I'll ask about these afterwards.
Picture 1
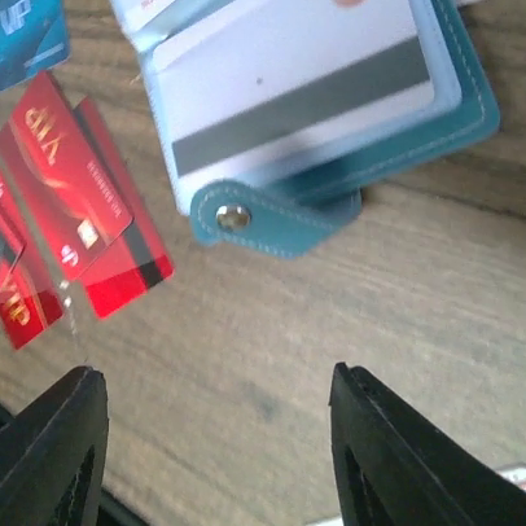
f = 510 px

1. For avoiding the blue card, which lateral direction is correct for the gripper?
right
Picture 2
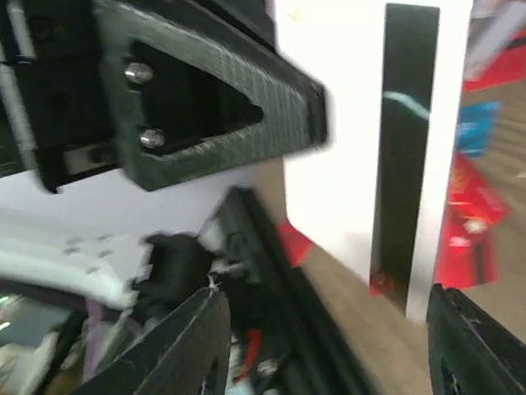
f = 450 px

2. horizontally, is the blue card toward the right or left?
right
